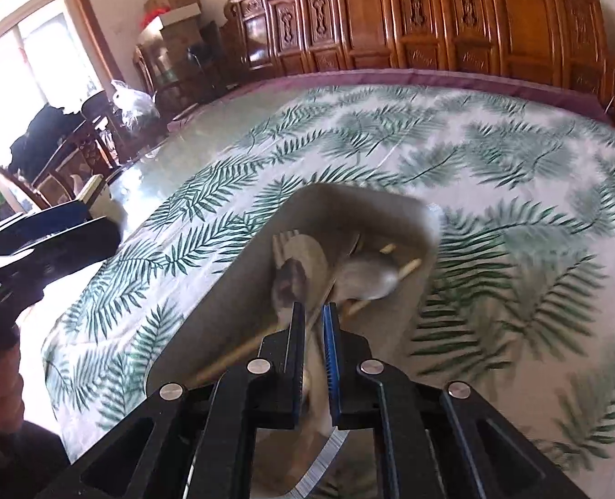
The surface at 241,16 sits 123.8 cm from the camera.
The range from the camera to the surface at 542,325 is 14.0 cm.
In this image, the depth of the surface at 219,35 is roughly 141.3 cm.
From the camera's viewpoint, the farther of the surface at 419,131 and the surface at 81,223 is the surface at 419,131.
